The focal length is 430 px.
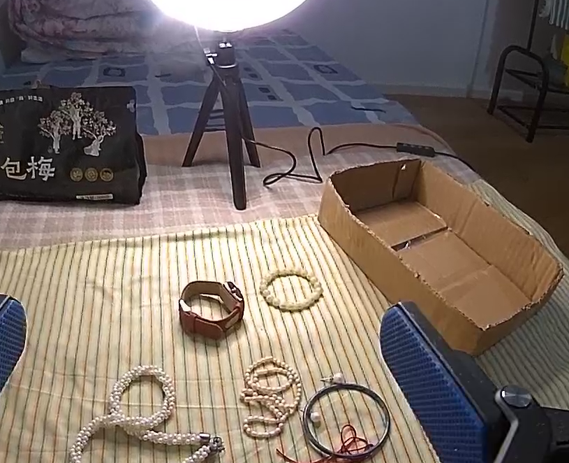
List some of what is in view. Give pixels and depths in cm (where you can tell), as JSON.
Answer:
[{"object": "black printed bag", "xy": [57, 144], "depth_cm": 45.7}, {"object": "long pearl necklace", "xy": [137, 430]}, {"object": "cream bead bracelet", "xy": [290, 291]}, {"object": "small bead strand", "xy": [269, 396]}, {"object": "yellow striped cloth", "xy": [84, 298], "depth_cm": 37.8}, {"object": "brown leather watch", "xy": [213, 307], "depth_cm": 40.0}]

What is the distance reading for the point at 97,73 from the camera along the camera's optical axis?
0.952 m

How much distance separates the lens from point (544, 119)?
1970 mm

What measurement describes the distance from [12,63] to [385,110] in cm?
103.6

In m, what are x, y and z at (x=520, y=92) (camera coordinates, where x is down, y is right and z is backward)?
(-0.755, 1.454, -2.211)

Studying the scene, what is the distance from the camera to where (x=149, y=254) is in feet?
1.448

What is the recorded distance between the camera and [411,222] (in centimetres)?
53.4

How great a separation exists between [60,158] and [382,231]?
39.9 cm

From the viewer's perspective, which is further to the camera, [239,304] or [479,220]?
[479,220]

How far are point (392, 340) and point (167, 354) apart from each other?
276 millimetres

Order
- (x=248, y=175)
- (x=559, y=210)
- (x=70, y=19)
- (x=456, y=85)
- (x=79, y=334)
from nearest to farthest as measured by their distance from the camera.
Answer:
1. (x=79, y=334)
2. (x=248, y=175)
3. (x=70, y=19)
4. (x=559, y=210)
5. (x=456, y=85)

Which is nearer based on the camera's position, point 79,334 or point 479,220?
point 79,334

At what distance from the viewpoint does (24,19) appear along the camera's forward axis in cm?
91.0

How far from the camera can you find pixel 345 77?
1.108 metres

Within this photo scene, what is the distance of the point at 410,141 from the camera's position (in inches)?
30.03

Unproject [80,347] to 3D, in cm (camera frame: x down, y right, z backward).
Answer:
(10.5, -17.0, -33.3)

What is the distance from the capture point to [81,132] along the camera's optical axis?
459 mm

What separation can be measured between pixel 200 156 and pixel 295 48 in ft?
2.892
